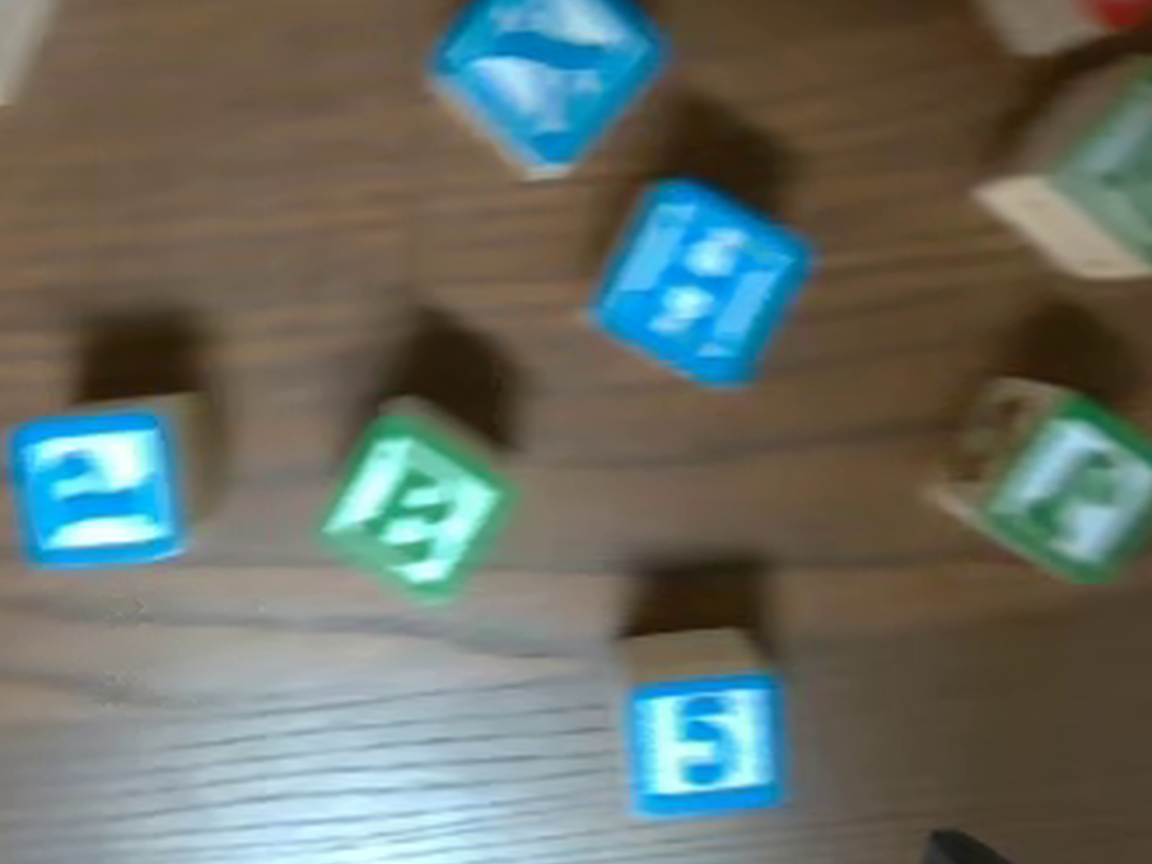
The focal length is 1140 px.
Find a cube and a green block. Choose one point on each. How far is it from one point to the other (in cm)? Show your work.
Cube: at (1139, 169), depth ~ 20.9 cm
Green block: at (425, 494), depth ~ 22.4 cm
Offset in the image plane ~ 14.6 cm
Depth offset = 22.4 - 20.9 = 1.5 cm
Total distance = sqrt(offset in the image plane**2 + depth offset**2) = sqrt(14.6**2 + 1.5**2) = 14.7 cm
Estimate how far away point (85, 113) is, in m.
0.237
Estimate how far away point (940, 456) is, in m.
0.252
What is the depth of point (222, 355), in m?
0.248
